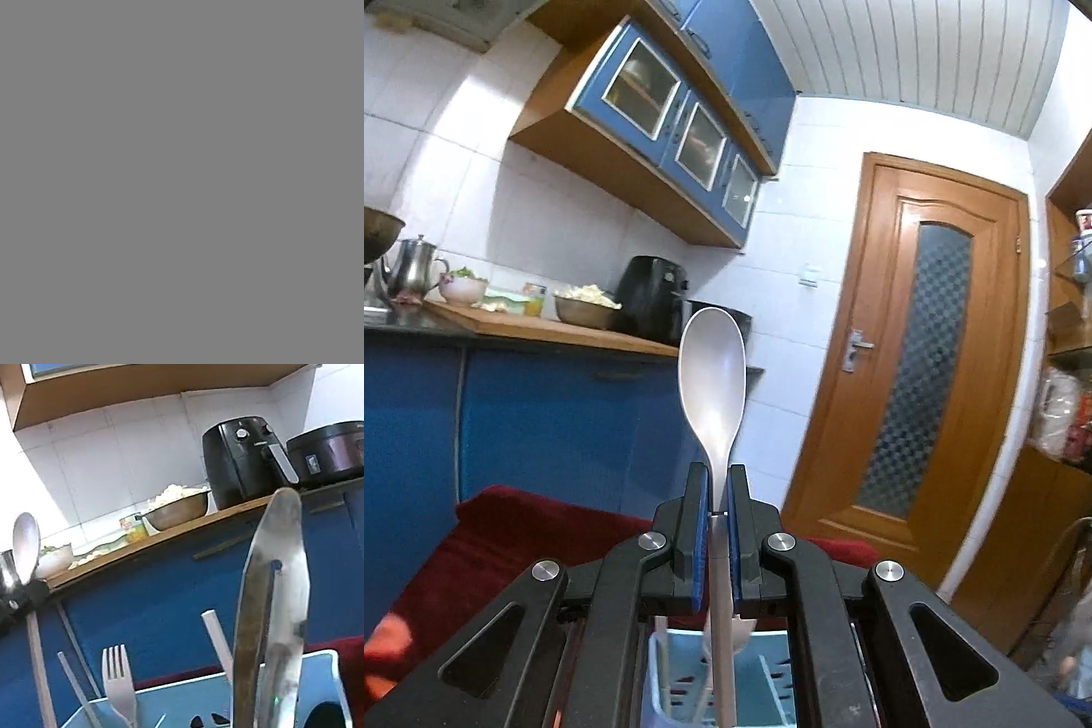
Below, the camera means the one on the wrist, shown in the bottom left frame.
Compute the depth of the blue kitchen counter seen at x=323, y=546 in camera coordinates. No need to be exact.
About 108 centimeters
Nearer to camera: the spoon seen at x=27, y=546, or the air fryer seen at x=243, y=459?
The spoon
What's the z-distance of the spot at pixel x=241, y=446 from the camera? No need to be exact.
About 123 centimeters
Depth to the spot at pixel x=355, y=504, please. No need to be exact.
About 117 centimeters
